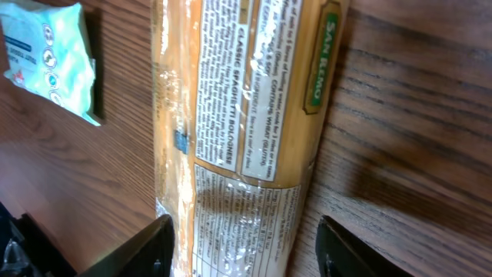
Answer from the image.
**Question:** find the forward offset of the teal packet from the fingertips along the tool axis
Tell me briefly.
**Answer:** 4.1 inches or so.

**Question:** How big a vertical shift, in the gripper frame, aims the gripper at the teal packet? Tell me briefly.
**Answer:** 1.7 inches up in the tool frame.

**Question:** Estimate how far the teal packet sits to the left or right of the gripper tips. Tell me briefly.
**Answer:** Close to 5.3 inches left.

